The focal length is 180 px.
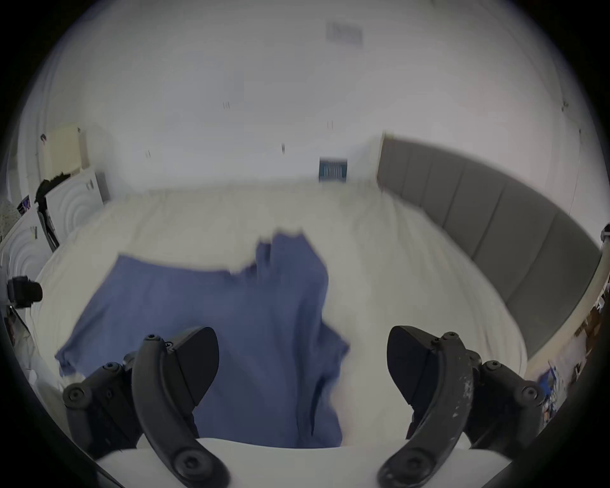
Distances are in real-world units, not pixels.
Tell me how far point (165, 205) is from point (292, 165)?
749mm

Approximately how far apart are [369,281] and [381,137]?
0.966 m

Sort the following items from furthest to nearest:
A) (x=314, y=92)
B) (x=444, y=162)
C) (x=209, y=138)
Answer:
(x=209, y=138) > (x=314, y=92) > (x=444, y=162)

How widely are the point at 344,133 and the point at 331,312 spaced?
1.025 meters

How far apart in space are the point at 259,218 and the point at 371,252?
368 mm

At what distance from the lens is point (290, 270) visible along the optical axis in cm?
38.0

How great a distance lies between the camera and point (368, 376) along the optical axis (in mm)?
219

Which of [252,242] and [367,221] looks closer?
[252,242]

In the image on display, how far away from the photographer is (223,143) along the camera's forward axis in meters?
0.906

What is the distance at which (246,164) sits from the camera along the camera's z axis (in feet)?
3.279

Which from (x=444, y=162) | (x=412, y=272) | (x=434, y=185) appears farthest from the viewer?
(x=434, y=185)

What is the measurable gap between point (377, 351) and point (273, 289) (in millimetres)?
222

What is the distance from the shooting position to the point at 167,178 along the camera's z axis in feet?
3.146

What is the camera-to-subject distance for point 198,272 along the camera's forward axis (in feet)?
1.217

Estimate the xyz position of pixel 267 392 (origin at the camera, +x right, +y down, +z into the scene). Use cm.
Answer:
(-5.3, 21.0, 19.7)

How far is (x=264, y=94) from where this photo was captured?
0.771 metres

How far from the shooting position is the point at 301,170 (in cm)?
105.8

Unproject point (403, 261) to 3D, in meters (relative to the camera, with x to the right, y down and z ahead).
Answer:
(0.253, 0.045, 0.422)

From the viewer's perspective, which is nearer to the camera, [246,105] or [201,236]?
[201,236]

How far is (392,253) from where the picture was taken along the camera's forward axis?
451 mm

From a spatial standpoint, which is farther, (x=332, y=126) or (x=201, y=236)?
(x=332, y=126)

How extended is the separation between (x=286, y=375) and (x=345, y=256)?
301 millimetres

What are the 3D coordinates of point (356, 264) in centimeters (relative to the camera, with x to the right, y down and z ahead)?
(12.4, 4.8, 42.0)
